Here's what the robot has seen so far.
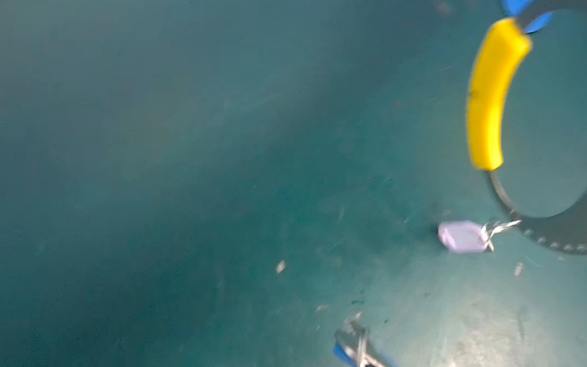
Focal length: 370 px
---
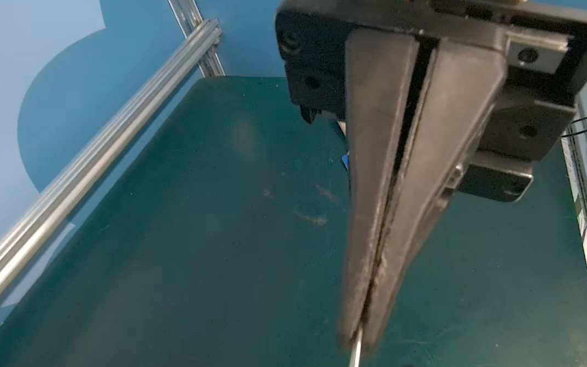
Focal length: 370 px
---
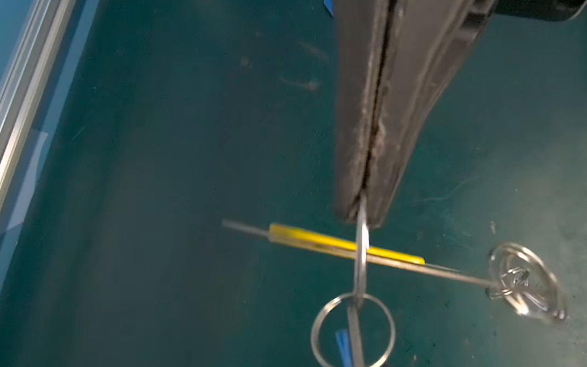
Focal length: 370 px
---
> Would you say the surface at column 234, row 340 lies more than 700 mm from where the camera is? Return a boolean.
false
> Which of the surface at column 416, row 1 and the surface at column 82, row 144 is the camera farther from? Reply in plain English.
It would be the surface at column 82, row 144.
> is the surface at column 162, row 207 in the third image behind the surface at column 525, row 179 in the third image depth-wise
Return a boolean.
true
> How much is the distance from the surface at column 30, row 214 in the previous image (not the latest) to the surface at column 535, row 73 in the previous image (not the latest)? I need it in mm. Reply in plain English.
599 mm
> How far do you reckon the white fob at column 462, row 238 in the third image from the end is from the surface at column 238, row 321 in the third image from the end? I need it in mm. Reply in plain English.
Roughly 164 mm in a straight line.
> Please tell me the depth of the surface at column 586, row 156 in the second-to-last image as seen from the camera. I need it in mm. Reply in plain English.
Roughly 448 mm.
